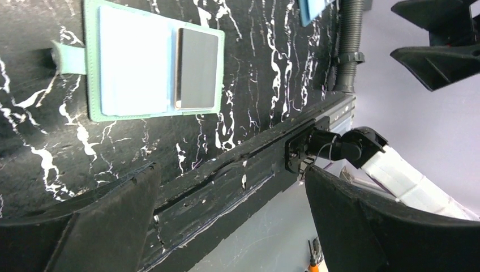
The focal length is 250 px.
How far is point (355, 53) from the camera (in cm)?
54.9
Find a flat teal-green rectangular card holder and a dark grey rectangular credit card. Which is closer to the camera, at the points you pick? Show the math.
Flat teal-green rectangular card holder: pixel (153, 62), depth ~ 24.6 cm
Dark grey rectangular credit card: pixel (197, 68), depth ~ 28.2 cm
Depths: 24.6 < 28.2
Closer: flat teal-green rectangular card holder
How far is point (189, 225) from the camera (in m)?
0.35
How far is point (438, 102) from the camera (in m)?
0.62
